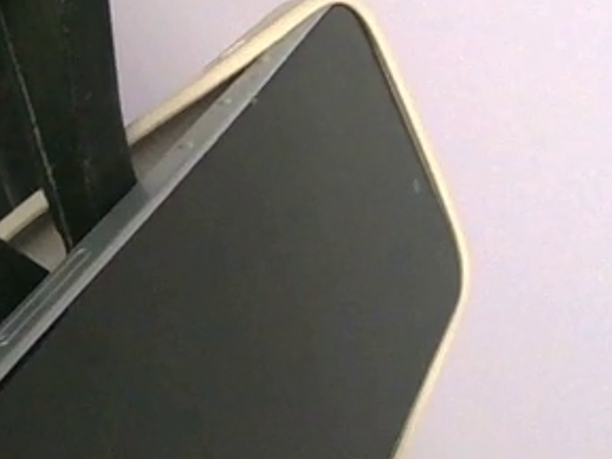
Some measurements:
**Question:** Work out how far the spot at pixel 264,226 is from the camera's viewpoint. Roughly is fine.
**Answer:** Close to 14 centimetres.

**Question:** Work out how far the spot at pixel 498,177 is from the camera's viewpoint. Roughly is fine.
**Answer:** Close to 51 centimetres.

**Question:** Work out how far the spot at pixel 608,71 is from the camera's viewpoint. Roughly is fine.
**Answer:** Close to 47 centimetres.

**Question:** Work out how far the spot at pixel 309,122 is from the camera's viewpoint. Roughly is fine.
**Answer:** Close to 16 centimetres.

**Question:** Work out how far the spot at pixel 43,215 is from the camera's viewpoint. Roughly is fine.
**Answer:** Close to 13 centimetres.

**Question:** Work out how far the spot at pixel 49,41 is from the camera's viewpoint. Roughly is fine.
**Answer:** Close to 11 centimetres.

